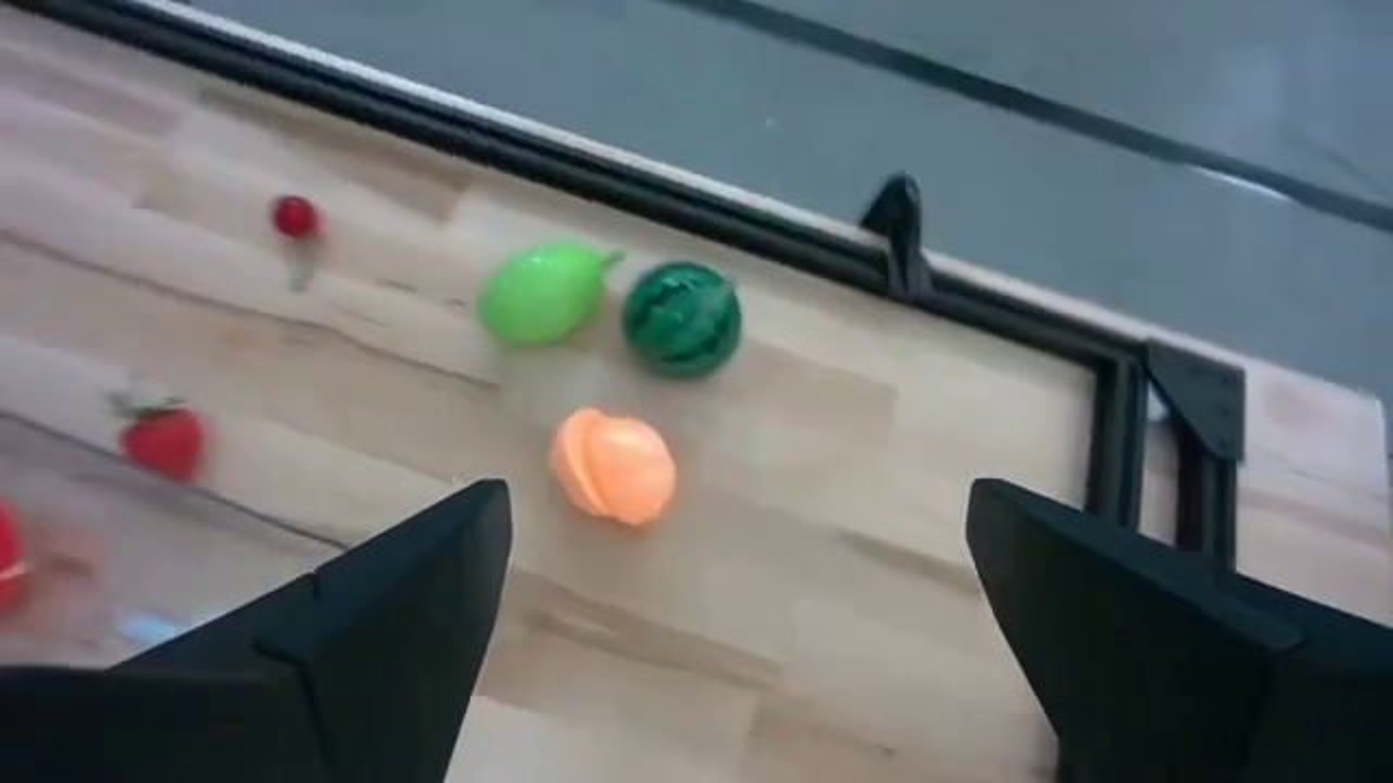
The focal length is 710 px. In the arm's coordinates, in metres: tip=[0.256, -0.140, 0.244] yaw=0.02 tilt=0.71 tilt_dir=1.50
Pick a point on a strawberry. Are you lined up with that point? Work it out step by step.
Strawberry: at (162, 436)
Going straight down, the gripper lands at: (674, 606)
Offset right in the image ≈ -0.243 m
Offset up in the image ≈ 0.072 m
Image right, in the arm's axes = (cos(yaw), sin(yaw)) = (cos(0.02), sin(0.02)) = (1.000, 0.020)
Image up, in the arm's axes = (-sin(yaw), cos(yaw)) = (-0.020, 1.000)
Move = offset right × image right + offset up × image up = -0.243 × (1.000, 0.020) + 0.072 × (-0.020, 1.000) = (-0.244, 0.067) m
Goal = tip + move = (0.256, -0.140) + (-0.244, 0.067) = (0.012, -0.073) m
Length of the move = √((-0.244)² + 0.067²) = 0.253 m
Lined up (within 0.02 m)? 0.253 ≥ 0.02, so no
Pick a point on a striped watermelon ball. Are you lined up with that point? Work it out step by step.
Striped watermelon ball: at (680, 305)
Going straight down, the gripper lands at: (674, 606)
Offset right in the image ≈ -0.002 m
Offset up in the image ≈ 0.138 m
Image right, in the arm's axes = (cos(yaw), sin(yaw)) = (cos(0.02), sin(0.02)) = (1.000, 0.020)
Image up, in the arm's axes = (-sin(yaw), cos(yaw)) = (-0.020, 1.000)
Move = offset right × image right + offset up × image up = -0.002 × (1.000, 0.020) + 0.138 × (-0.020, 1.000) = (-0.005, 0.138) m
Goal = tip + move = (0.256, -0.140) + (-0.005, 0.138) = (0.251, -0.002) m
Length of the move = √((-0.005)² + 0.138²) = 0.138 m
Lined up (within 0.02 m)? 0.138 ≥ 0.02, so no
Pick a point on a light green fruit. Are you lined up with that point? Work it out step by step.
Light green fruit: at (545, 292)
Going straight down, the gripper lands at: (674, 606)
Offset right in the image ≈ -0.069 m
Offset up in the image ≈ 0.149 m
Image right, in the arm's axes = (cos(yaw), sin(yaw)) = (cos(0.02), sin(0.02)) = (1.000, 0.020)
Image up, in the arm's axes = (-sin(yaw), cos(yaw)) = (-0.020, 1.000)
Move = offset right × image right + offset up × image up = -0.069 × (1.000, 0.020) + 0.149 × (-0.020, 1.000) = (-0.072, 0.148) m
Goal = tip + move = (0.256, -0.140) + (-0.072, 0.148) = (0.184, 0.008) m
Length of the move = √((-0.072)² + 0.148²) = 0.165 m
Lined up (within 0.02 m)? 0.165 ≥ 0.02, so no
